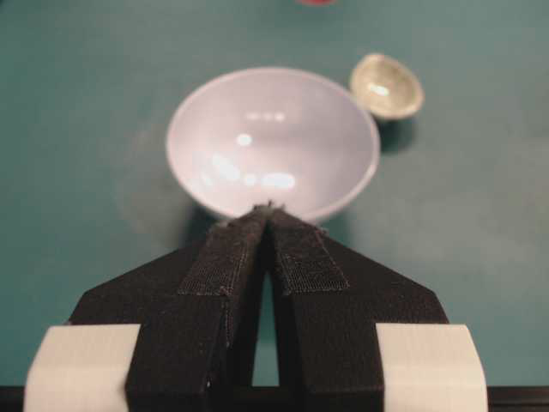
What's the z-distance of the surface at (x=409, y=41) from the camera in centimeters? Round it.
about 38 cm

How far into the scene is the surface at (x=491, y=98), counting from the camera in centimeters? Round it.
about 35 cm

Work out how far the surface at (x=251, y=80) is from the camera's viewpoint. Report lengths in centimeters. Round it.
about 29 cm

How far from the camera would you say the surface at (x=75, y=55) is in centimeters? Round it.
about 37 cm

Need depth of the surface at (x=386, y=175) from the camera. Report lengths in centimeters. Round it.
about 31 cm

Along the viewing direction, how far away is the surface at (x=54, y=112) in centimeters? Round it.
about 34 cm

how about the surface at (x=512, y=152), is it farther than 68 cm from the camera
Write 1 for yes and 0 for no.
0

